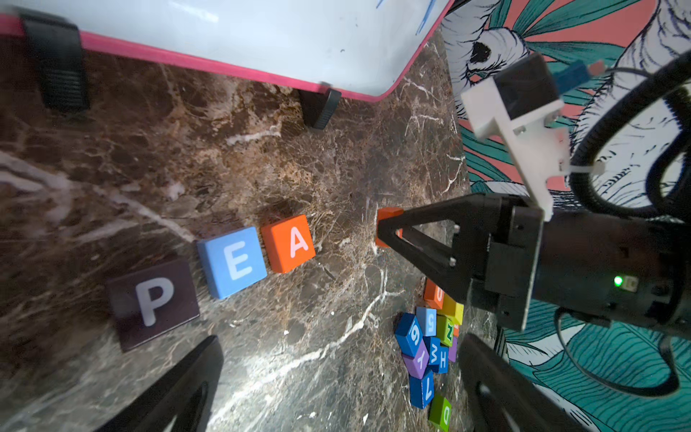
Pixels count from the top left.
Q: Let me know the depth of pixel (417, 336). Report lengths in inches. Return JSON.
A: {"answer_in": 10.6}
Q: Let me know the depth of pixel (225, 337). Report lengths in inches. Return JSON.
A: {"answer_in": 5.5}
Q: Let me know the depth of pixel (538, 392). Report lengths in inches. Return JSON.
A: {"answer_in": 2.6}
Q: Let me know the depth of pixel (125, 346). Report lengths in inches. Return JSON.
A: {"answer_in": 3.9}
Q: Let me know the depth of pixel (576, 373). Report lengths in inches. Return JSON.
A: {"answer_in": 21.8}
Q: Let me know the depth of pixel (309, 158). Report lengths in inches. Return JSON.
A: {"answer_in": 7.8}
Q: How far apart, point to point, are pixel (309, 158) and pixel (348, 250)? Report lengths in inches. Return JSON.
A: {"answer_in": 3.4}
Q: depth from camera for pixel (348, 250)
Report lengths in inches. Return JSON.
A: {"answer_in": 8.8}
